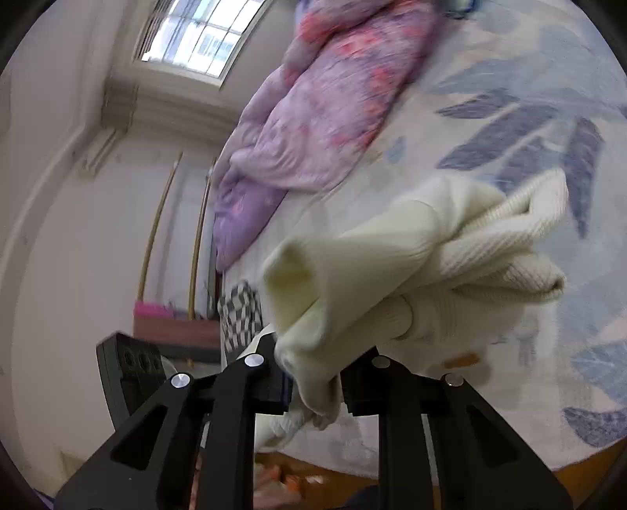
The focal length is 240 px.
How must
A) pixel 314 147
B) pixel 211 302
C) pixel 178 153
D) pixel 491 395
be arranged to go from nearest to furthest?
pixel 491 395 < pixel 314 147 < pixel 211 302 < pixel 178 153

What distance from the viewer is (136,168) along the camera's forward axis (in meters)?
2.440

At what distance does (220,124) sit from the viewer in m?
2.821

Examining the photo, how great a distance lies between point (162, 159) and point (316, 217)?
126.73 inches

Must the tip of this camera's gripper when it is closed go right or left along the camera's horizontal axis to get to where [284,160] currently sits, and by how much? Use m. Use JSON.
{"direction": "left", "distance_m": 0.103}

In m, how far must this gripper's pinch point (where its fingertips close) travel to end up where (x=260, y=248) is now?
0.947

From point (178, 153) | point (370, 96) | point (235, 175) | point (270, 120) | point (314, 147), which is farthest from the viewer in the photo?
point (178, 153)

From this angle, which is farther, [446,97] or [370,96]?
[370,96]

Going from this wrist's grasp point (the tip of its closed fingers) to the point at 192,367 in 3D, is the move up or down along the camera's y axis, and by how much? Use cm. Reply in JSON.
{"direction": "down", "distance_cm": 86.9}

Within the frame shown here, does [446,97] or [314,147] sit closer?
[446,97]

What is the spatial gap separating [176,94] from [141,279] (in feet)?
7.759

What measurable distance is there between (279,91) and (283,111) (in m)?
0.226

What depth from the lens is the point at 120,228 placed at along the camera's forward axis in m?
2.025

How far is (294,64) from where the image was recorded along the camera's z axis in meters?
0.629

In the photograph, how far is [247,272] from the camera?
3.682ft

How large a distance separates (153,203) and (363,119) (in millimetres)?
2836

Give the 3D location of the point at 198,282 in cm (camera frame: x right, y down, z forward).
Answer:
(-121.2, 28.1, 232.2)

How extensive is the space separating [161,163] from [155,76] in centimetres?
128.6

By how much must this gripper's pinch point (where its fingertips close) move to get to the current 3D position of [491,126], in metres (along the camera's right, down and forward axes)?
(0.320, -0.270, 0.172)

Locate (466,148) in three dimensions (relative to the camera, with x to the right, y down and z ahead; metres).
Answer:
(0.280, -0.196, 0.348)

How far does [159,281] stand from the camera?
2.117 meters

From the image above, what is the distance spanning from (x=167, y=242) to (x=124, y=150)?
1678 mm

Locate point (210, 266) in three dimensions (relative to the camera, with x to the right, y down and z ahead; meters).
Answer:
(-1.074, 0.119, 2.339)

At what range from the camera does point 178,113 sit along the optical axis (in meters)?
2.488

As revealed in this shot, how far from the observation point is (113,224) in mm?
1981

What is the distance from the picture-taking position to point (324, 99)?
1.872ft

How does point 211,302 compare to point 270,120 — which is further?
point 211,302
